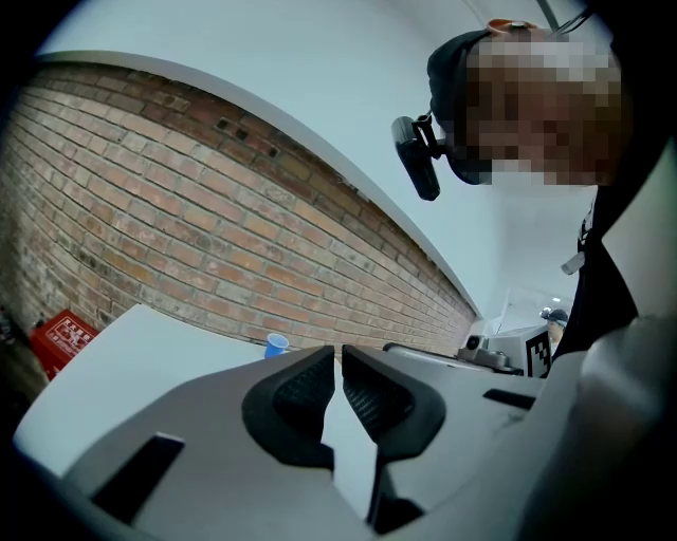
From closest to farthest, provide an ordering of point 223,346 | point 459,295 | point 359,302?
1. point 223,346
2. point 359,302
3. point 459,295

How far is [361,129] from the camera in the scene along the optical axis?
0.424 m

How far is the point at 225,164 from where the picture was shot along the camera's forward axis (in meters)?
0.391

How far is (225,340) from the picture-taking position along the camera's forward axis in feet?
1.511

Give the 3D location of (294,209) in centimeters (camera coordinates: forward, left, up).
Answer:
(53.0, 15.4, 20.5)

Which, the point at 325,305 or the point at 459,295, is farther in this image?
the point at 459,295

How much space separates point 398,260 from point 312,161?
0.632 meters

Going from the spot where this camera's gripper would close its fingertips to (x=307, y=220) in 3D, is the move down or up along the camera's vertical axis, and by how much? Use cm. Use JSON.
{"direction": "up", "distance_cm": 22.7}

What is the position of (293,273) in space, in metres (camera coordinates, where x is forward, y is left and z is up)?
(0.574, 0.165, -0.019)

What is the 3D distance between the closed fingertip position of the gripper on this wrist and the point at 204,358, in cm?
49.7

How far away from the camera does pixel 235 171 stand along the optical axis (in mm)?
411

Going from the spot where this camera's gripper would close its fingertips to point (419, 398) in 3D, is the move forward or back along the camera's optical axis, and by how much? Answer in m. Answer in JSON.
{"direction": "back", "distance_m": 0.067}

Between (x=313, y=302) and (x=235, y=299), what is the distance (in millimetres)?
296

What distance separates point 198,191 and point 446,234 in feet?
3.634

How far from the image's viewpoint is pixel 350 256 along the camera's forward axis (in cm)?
68.0

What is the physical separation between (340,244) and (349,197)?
201 millimetres

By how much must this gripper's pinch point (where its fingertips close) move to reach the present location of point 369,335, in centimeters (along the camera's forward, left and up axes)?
(73.7, -16.8, -32.8)

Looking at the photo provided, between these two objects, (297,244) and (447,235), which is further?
(447,235)

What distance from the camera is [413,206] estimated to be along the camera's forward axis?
0.601m

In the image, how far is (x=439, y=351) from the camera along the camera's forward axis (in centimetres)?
152.0

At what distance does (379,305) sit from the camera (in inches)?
32.79

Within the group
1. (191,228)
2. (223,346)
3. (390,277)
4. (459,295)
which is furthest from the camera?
(459,295)

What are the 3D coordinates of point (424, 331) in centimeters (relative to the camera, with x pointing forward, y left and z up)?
(118.0, -71.7, -52.8)

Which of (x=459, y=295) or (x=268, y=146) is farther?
(x=459, y=295)

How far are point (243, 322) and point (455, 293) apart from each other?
1.707 metres

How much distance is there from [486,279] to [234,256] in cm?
218.4

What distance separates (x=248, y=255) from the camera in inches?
19.12
